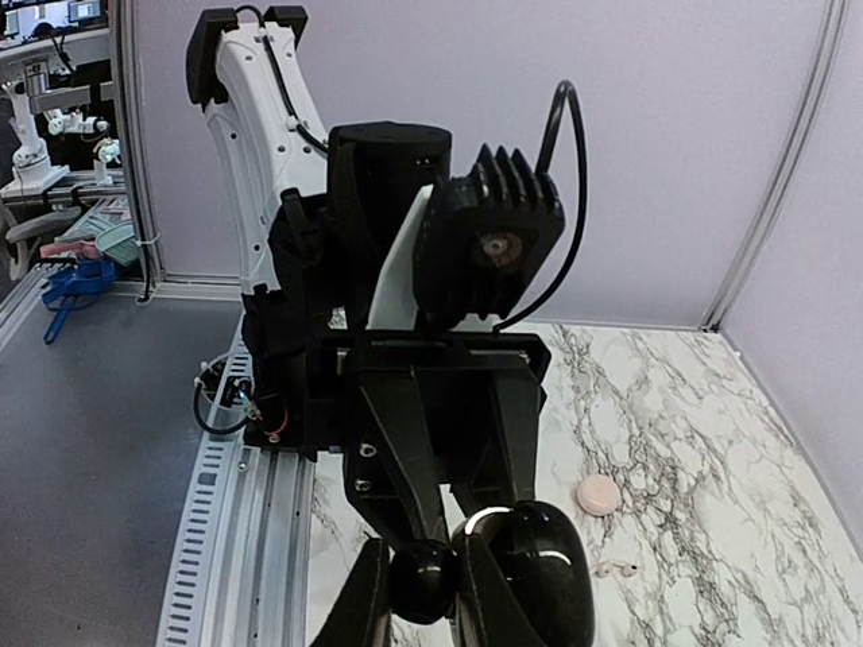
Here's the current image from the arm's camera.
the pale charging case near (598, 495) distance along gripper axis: 26cm
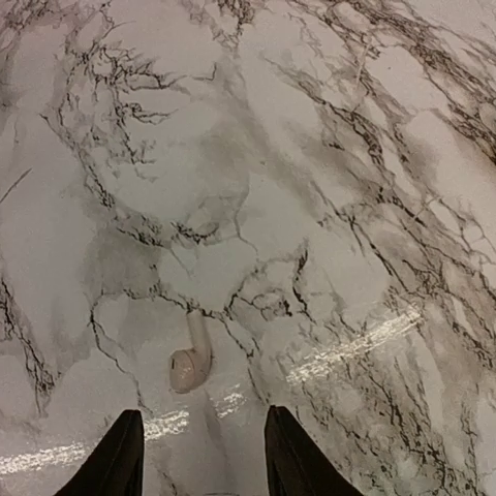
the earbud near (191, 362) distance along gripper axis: 4cm
